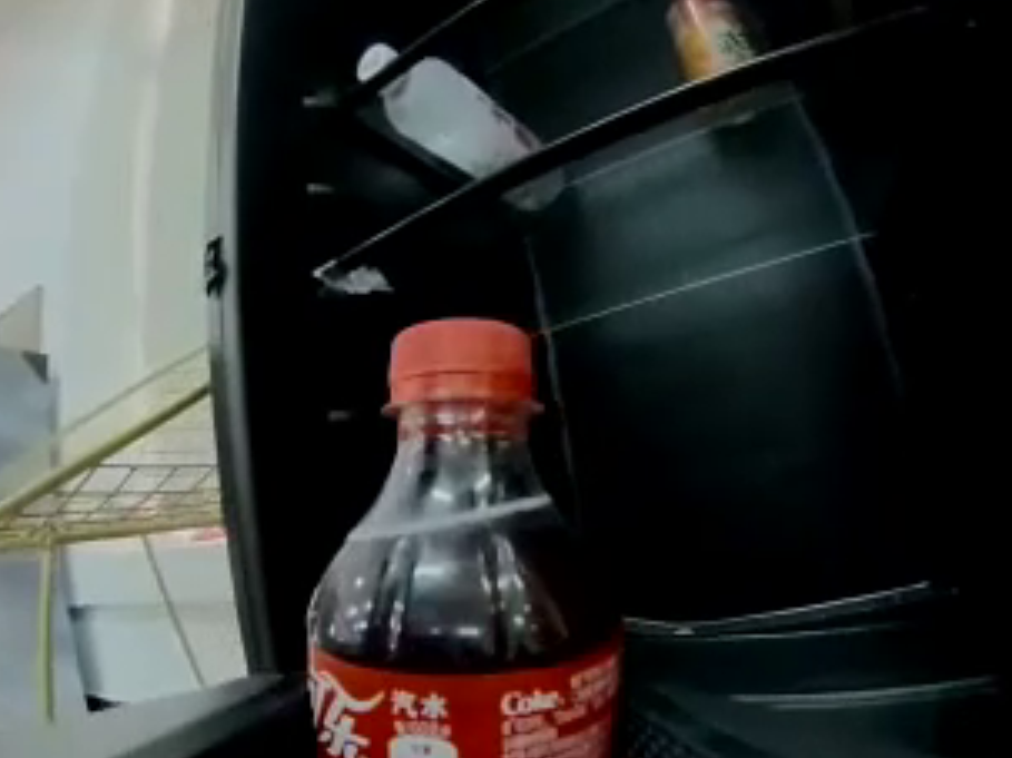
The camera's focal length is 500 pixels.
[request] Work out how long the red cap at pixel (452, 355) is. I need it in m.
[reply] 0.026 m
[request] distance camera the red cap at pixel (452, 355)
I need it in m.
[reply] 0.091 m
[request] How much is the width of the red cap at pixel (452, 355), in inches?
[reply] 0.6 in
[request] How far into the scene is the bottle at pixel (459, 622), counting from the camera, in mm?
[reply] 73 mm
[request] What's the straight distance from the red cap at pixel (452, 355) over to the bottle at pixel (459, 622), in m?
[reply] 0.047 m
